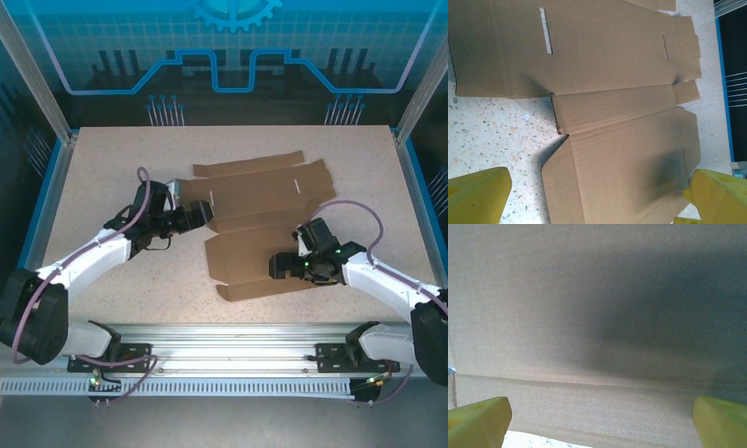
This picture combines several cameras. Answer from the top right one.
How far to the left or right of where the gripper is pointing is the paper box @ (620,154)?
3.1 cm to the right
Along the gripper's forward direction, how far do the fingertips have left to the paper box @ (620,154)?
~15.2 cm
